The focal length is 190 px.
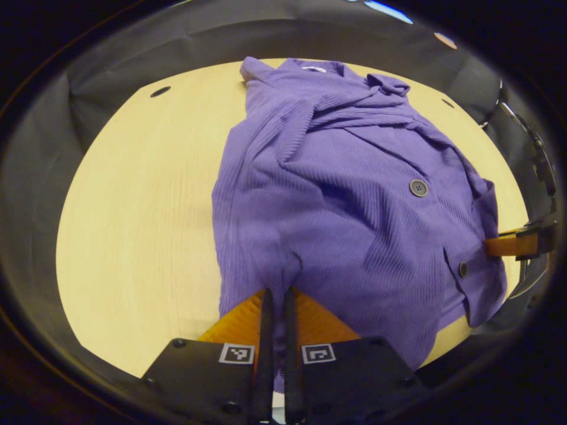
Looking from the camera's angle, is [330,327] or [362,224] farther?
[362,224]

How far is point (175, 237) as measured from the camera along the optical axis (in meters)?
0.160

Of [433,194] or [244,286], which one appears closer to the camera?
[244,286]

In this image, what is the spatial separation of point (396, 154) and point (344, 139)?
6.8cm

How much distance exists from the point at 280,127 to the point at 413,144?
0.617 ft

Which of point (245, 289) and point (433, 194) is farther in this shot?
point (433, 194)

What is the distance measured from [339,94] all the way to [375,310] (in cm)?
27.1

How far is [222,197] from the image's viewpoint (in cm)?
16.6

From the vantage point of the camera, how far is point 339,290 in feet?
0.445

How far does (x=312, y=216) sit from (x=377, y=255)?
2.70 inches

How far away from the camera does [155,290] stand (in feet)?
0.447

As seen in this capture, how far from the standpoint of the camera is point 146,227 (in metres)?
0.163

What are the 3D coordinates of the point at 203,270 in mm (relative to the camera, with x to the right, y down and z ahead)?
(-70, 58, 149)

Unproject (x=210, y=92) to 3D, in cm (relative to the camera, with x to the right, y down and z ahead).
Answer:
(-14.1, -27.2, 28.1)

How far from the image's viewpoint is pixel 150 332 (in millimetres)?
116

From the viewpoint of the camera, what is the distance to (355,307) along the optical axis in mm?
130

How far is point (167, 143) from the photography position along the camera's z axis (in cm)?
21.6

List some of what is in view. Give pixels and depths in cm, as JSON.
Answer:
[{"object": "purple ribbed garment", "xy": [350, 206], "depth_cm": 16.1}, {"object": "pale wooden desk", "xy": [137, 200], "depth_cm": 17.7}]
